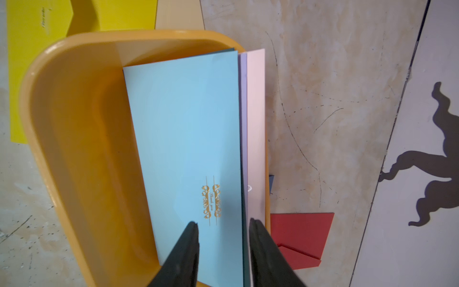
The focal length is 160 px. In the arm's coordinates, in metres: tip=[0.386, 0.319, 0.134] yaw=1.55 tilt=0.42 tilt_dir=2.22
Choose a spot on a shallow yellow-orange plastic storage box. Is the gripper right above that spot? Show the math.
Shallow yellow-orange plastic storage box: at (75, 113)
Going straight down, the gripper lands at: (206, 187)
Error right in the image ≈ -0.098 m
Error up in the image ≈ 0.060 m
Image right, in the arm's axes = (cos(yaw), sin(yaw)) = (cos(1.55), sin(1.55)) = (0.021, 1.000)
Image up, in the arm's axes = (-sin(yaw), cos(yaw)) = (-1.000, 0.021)
Move = error right × image right + error up × image up = -0.098 × (0.021, 1.000) + 0.060 × (-1.000, 0.021) = (-0.062, -0.097) m
New position = tip + move = (0.386, 0.319) + (-0.062, -0.097) = (0.324, 0.222) m
Length of the move = √((-0.062)² + (-0.097)²) = 0.115 m
Lined up (within 0.02 m)? 0.115 ≥ 0.02, so no
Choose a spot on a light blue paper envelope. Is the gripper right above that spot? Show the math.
Light blue paper envelope: at (184, 93)
Going straight down, the gripper lands at: (206, 187)
Error right in the image ≈ -0.015 m
Error up in the image ≈ 0.076 m
Image right, in the arm's axes = (cos(yaw), sin(yaw)) = (cos(1.55), sin(1.55)) = (0.021, 1.000)
Image up, in the arm's axes = (-sin(yaw), cos(yaw)) = (-1.000, 0.021)
Move = error right × image right + error up × image up = -0.015 × (0.021, 1.000) + 0.076 × (-1.000, 0.021) = (-0.076, -0.013) m
New position = tip + move = (0.386, 0.319) + (-0.076, -0.013) = (0.310, 0.306) m
Length of the move = √((-0.076)² + (-0.013)²) = 0.077 m
Lined up (within 0.02 m)? 0.077 ≥ 0.02, so no
